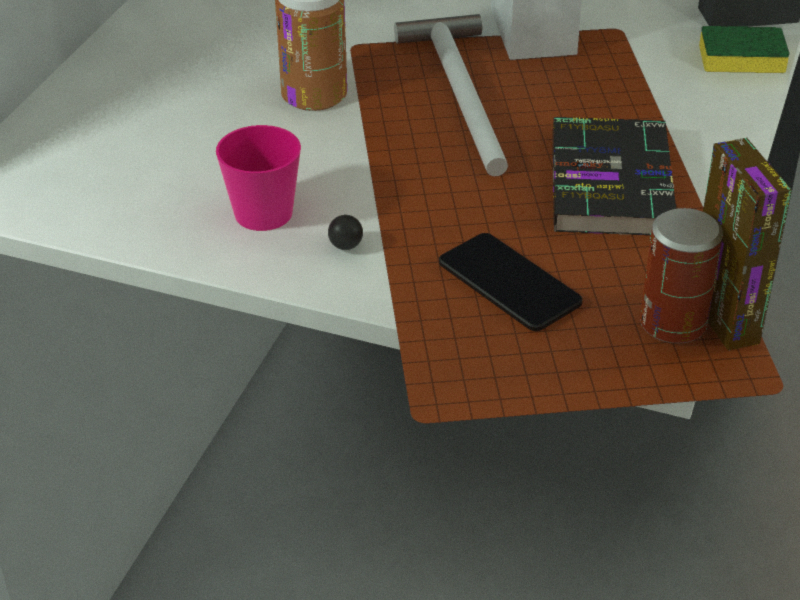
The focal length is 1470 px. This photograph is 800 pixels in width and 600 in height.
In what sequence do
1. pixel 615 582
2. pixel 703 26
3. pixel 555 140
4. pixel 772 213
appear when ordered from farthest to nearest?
pixel 615 582 > pixel 703 26 > pixel 555 140 > pixel 772 213

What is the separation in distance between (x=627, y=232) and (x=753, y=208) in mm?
263

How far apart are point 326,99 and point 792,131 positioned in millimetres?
1086

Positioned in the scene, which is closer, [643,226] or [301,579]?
[643,226]

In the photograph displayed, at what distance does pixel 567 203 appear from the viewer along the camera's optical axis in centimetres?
157.4

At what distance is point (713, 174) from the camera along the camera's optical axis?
138.5 cm

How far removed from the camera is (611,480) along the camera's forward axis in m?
2.537

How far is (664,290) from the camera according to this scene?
139.7 centimetres

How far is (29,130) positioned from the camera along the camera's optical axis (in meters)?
1.730

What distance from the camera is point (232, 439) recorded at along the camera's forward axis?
2.616 m

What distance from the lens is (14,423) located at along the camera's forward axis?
1.930m

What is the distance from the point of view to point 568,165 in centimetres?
162.8

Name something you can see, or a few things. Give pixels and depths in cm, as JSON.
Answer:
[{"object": "phone", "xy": [511, 281], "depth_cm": 149.9}, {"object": "cup", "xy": [260, 190], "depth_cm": 153.3}]

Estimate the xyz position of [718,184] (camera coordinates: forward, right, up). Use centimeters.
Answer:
(137.9, 29.9, 10.9)

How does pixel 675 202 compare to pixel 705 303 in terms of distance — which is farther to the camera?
pixel 675 202

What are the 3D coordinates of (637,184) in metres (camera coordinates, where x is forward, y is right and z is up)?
(1.600, 0.259, 0.126)

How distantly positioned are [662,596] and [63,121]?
1.226 m

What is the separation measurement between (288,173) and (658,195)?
1.311ft
